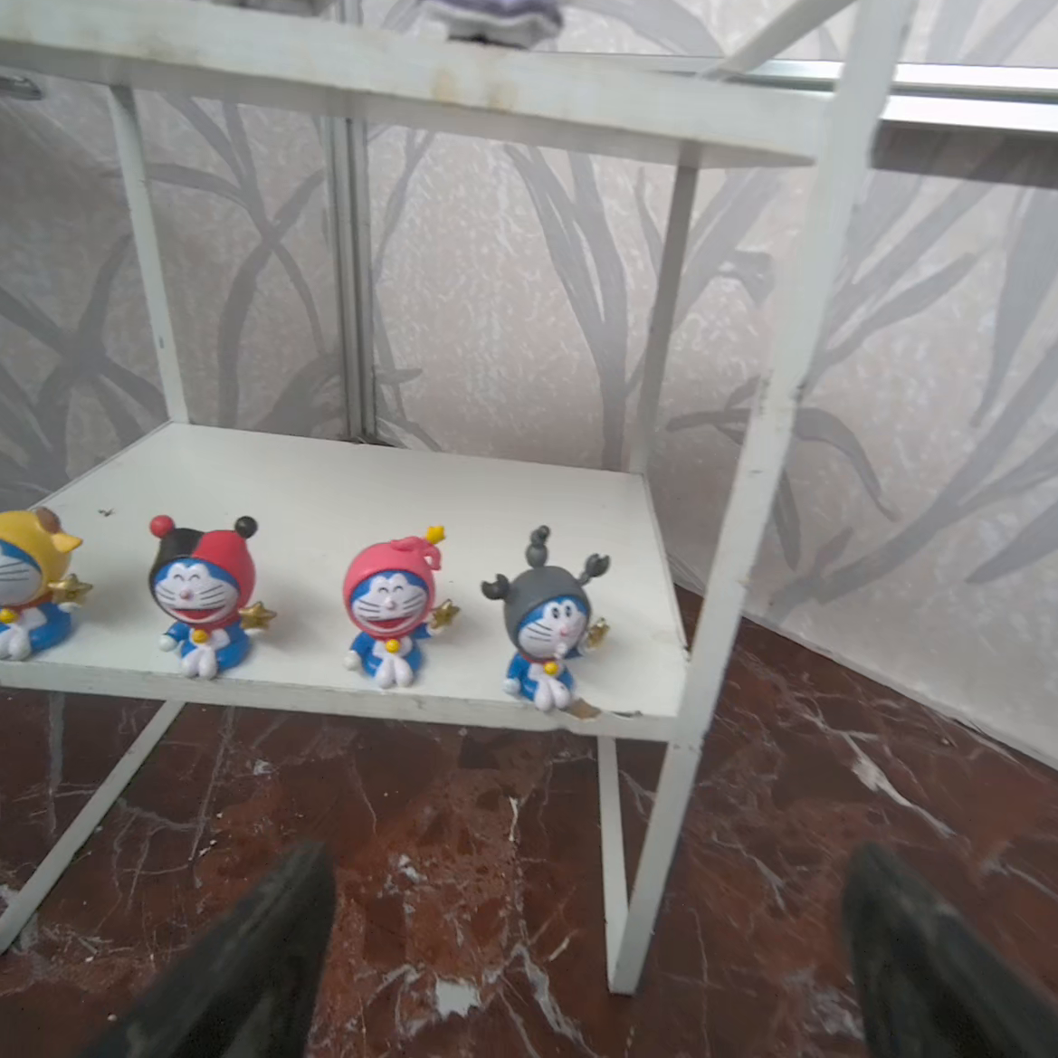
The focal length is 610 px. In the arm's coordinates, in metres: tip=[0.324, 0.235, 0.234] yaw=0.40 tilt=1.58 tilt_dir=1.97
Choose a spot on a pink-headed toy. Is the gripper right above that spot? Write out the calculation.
Pink-headed toy: at (393, 585)
Where the gripper would land: below the image
Gap right in the image ≈ -0.055 m
Gap up in the image ≈ 0.105 m
Image right, in the arm's axes = (cos(yaw), sin(yaw)) = (cos(0.40), sin(0.40)) = (0.921, 0.389)
Image up, in the arm's axes = (-sin(yaw), cos(yaw)) = (-0.389, 0.921)
Move = gap right × image right + gap up × image up = -0.055 × (0.921, 0.389) + 0.105 × (-0.389, 0.921) = (-0.091, 0.075) m
New position = tip + move = (0.324, 0.235) + (-0.091, 0.075) = (0.233, 0.310) m
Distance to move = √((-0.091)² + 0.075²) = 0.118 m
Lined up (within 0.02 m)? 0.118 ≥ 0.02, so no
